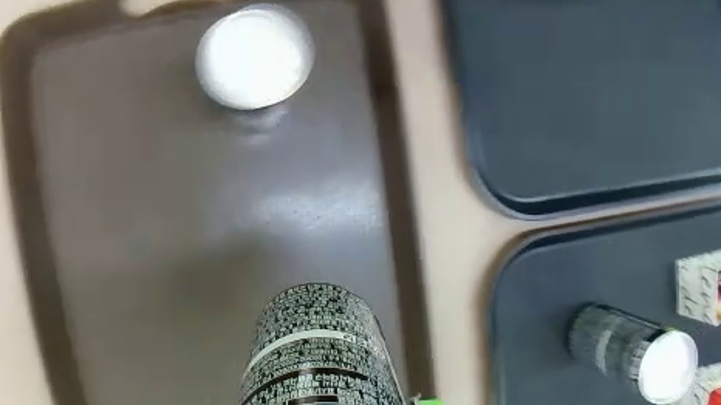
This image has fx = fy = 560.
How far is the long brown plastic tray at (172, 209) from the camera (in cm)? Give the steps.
Actual size ≈ 28.5 cm
Edges: (23, 257), (409, 191)
Apparent size = √((409 - 23)² + (257 - 191)²) = 392 px
Distance = focal length × actual size / apparent size = 560 × 28.5 / 392 = 40.7 cm
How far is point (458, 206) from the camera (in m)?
0.409
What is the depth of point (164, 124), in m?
0.383
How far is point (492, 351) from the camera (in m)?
0.425
